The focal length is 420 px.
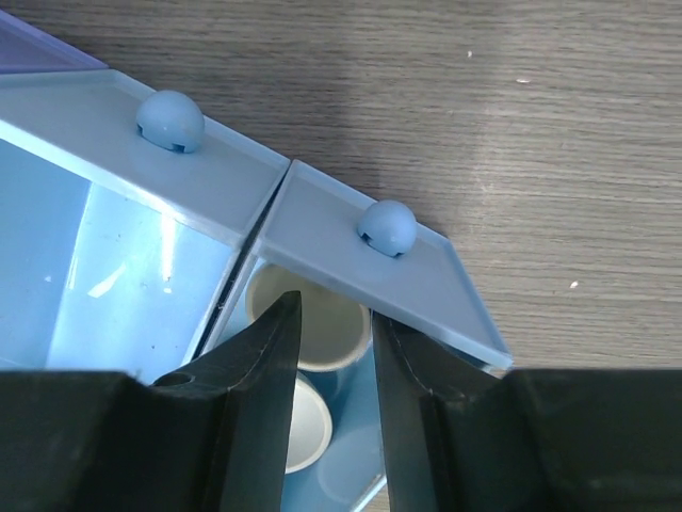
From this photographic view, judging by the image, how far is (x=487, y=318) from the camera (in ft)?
0.41

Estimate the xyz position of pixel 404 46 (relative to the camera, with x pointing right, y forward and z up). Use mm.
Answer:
(22, 146, 73)

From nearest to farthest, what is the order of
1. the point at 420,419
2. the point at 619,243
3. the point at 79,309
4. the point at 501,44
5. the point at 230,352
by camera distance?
the point at 420,419, the point at 230,352, the point at 501,44, the point at 619,243, the point at 79,309

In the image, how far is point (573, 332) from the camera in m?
0.19

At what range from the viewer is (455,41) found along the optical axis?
0.14m

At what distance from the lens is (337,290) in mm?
103

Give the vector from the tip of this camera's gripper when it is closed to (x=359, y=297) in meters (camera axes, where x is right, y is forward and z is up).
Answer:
(0.007, -0.045, 0.008)

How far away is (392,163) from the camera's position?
16.4cm

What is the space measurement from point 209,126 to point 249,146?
0.054 ft

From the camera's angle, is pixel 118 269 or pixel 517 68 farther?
pixel 118 269

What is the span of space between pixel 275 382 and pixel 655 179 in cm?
16.4

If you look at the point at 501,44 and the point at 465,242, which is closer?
the point at 501,44

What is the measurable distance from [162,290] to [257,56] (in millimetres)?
111

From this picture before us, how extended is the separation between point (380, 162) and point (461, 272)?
5.3 cm

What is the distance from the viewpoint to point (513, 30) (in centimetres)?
14.2

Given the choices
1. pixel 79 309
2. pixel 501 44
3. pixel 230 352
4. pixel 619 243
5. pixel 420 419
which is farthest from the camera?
pixel 79 309

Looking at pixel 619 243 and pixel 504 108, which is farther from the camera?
pixel 619 243

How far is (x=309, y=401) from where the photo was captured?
184 mm

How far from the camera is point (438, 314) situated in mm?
112

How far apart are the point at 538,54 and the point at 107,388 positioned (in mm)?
163

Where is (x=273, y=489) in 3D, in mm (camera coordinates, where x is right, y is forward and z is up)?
(-16, 95, -54)

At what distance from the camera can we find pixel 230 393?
61mm

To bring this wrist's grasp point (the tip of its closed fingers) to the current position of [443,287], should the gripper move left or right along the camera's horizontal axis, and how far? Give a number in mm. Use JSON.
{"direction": "right", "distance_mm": 35}

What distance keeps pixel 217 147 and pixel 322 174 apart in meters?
0.04

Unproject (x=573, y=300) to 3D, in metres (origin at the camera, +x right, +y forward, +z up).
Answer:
(0.104, 0.187, -0.020)

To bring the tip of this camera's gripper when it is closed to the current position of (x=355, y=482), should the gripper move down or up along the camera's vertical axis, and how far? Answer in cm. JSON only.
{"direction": "down", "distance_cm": 6.9}

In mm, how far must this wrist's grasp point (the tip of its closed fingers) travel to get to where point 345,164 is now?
56
